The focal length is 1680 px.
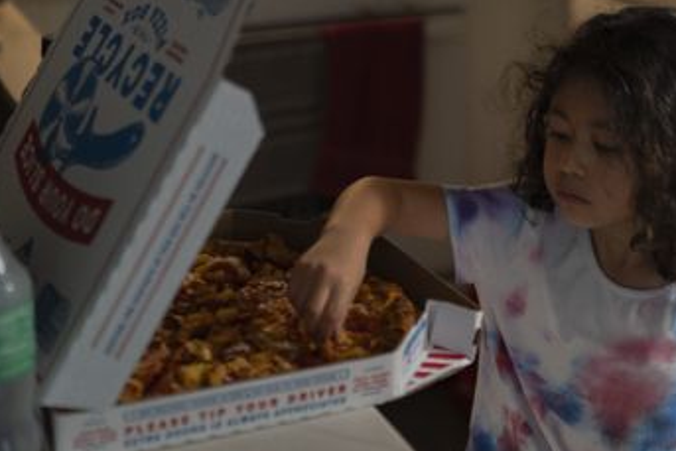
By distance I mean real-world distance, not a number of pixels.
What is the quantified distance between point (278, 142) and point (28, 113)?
84.4 inches

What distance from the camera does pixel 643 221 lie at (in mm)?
1539

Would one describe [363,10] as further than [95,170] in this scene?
Yes

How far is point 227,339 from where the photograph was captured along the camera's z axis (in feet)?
3.78

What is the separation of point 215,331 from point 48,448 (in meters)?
0.16

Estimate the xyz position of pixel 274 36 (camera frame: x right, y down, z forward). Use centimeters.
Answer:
(-12, -37, 327)

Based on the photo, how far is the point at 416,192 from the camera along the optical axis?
152 centimetres

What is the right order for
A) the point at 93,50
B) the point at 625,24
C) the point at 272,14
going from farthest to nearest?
the point at 272,14, the point at 625,24, the point at 93,50

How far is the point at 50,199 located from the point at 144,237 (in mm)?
152

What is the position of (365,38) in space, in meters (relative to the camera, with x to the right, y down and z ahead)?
(0.06, -0.38, 3.35)

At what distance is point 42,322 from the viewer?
3.55 ft

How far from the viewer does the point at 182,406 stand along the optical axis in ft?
3.46

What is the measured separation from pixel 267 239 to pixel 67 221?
282 mm

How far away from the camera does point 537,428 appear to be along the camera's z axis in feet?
5.38

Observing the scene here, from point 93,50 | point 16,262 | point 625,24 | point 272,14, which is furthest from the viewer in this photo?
point 272,14

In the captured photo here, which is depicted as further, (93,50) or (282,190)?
(282,190)

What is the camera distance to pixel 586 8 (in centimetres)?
343

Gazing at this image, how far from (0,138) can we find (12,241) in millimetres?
154

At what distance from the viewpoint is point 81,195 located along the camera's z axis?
1.09 m

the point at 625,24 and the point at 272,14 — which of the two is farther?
the point at 272,14

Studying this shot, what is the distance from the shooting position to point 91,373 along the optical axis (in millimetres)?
1015

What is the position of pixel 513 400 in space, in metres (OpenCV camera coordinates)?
(0.17, 0.17, 1.65)

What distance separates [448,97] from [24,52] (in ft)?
4.44
